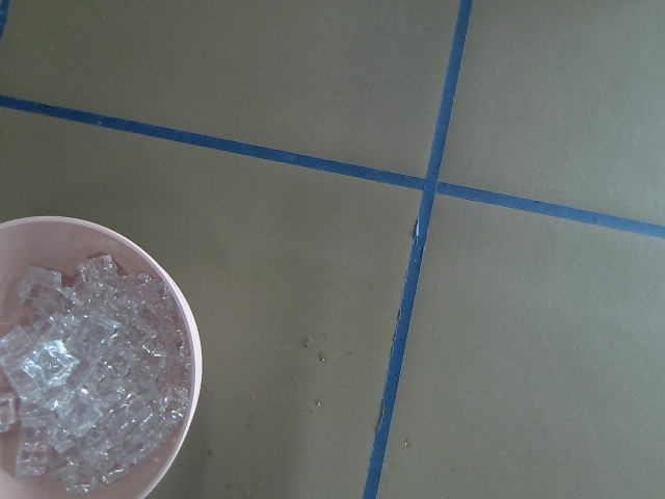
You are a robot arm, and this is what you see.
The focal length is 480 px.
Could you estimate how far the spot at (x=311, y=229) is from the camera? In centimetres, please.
40.3

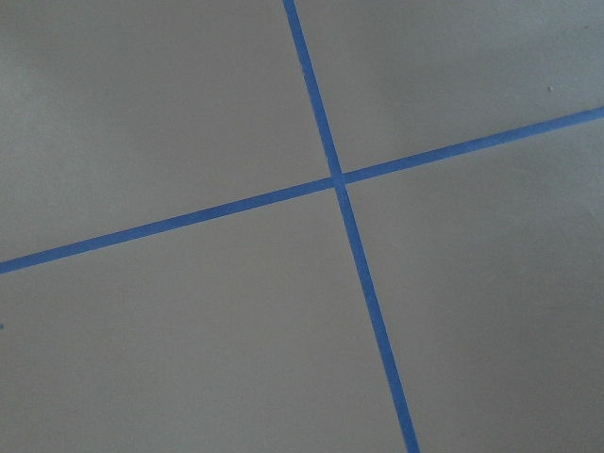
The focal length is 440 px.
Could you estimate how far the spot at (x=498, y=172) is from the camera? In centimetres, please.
38.8

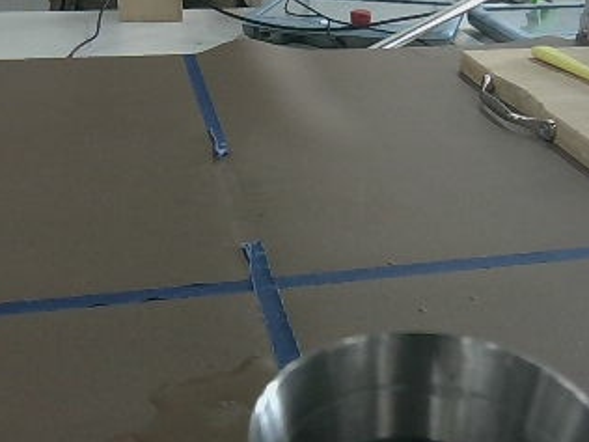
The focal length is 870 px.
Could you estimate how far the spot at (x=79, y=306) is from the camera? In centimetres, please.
36.8

